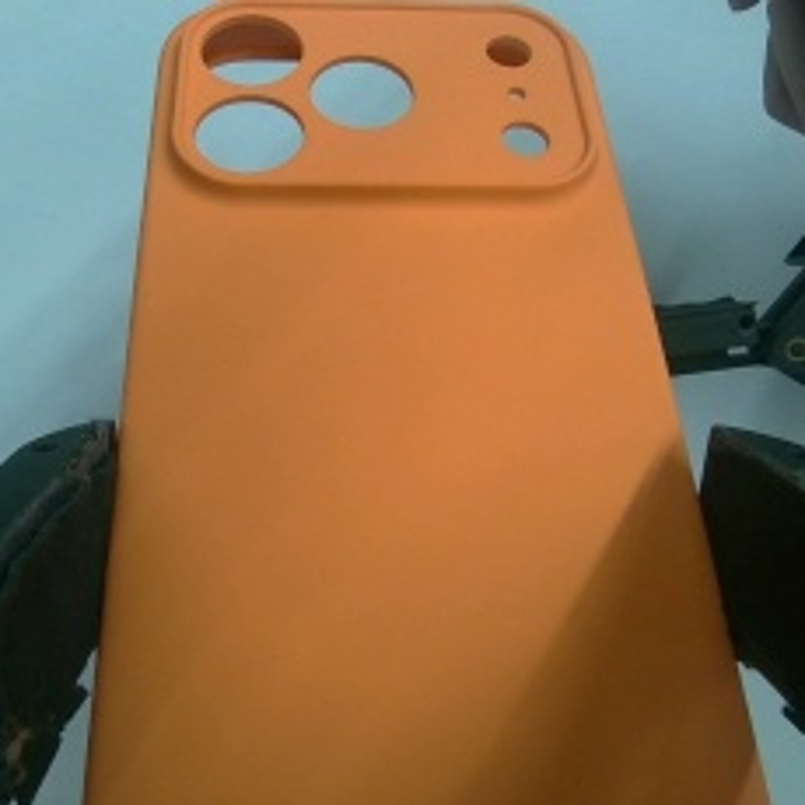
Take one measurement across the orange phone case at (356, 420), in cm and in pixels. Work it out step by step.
Real size ≈ 7.3 cm
Edge pixels: (124, 420), (677, 420)
Size in the image = 677 − 124 = 553 px
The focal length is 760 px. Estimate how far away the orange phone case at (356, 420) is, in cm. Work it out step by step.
Depth = focal length × real size ÷ size in the image = 760 × 7.3 ÷ 553 = 10.0 cm
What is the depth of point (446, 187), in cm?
12.3
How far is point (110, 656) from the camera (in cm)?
8.5
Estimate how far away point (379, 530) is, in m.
0.093
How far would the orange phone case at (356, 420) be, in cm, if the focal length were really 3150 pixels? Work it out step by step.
Depth = focal length × real size ÷ size in the image = 3150 × 7.3 ÷ 553 = 41.6 cm
